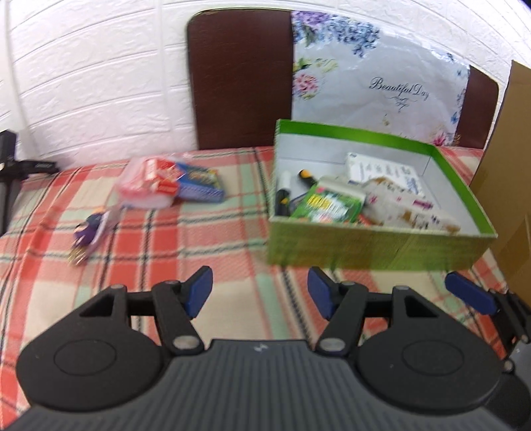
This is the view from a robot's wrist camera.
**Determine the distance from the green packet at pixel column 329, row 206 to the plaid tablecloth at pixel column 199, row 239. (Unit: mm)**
About 143 mm

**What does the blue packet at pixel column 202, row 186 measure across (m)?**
About 0.059 m

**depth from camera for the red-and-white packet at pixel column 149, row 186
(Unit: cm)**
About 26.6 cm

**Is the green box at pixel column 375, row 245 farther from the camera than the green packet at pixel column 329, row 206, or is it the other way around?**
The green packet

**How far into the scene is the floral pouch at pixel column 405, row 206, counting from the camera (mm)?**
About 226 mm

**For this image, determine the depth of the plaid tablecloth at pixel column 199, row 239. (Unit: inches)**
About 10.6 in

